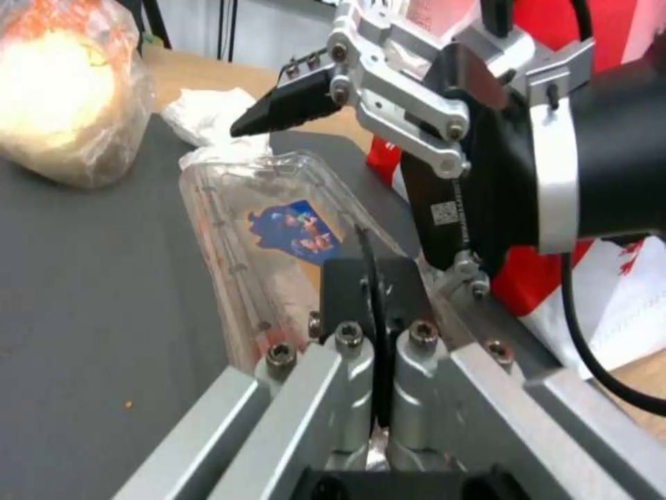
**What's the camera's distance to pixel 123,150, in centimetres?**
Estimated at 24.2 centimetres.

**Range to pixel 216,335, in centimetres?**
Looks like 17.4 centimetres.

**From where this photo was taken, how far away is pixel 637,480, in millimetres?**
Looks like 61 millimetres.

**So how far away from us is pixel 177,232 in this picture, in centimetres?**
22.3 centimetres from the camera.

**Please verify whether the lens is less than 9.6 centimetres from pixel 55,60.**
no

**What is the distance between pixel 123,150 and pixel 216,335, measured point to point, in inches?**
Just about 5.6 inches.

